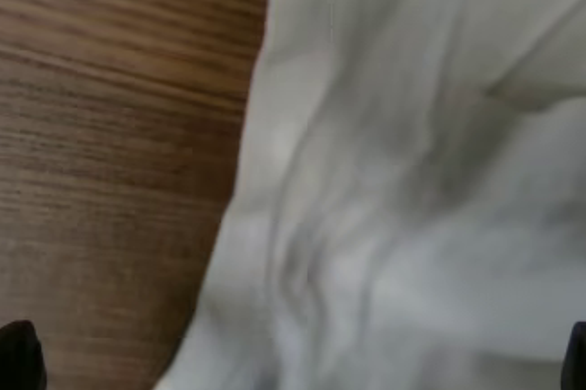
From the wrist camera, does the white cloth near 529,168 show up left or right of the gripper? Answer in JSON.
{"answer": "right"}
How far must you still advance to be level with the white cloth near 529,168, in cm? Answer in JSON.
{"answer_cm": 5.6}
